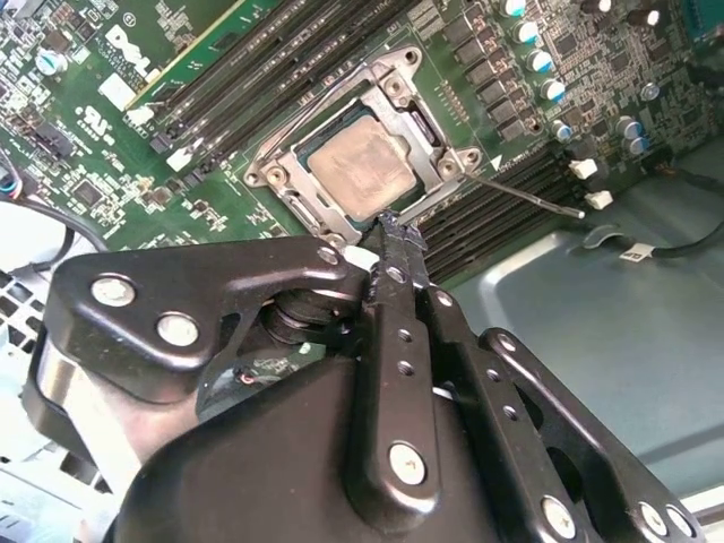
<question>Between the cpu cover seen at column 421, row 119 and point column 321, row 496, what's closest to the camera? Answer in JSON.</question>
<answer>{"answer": "point column 321, row 496"}</answer>
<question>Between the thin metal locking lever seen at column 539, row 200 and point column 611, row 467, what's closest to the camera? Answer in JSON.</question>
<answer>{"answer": "point column 611, row 467"}</answer>
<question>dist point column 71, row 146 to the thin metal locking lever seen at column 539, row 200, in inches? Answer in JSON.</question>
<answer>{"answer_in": 9.1}</answer>
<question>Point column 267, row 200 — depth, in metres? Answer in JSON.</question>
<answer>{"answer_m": 0.232}</answer>
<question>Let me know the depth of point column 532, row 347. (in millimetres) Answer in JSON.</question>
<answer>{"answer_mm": 206}</answer>
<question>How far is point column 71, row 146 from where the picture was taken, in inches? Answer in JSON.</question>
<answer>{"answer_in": 8.4}</answer>
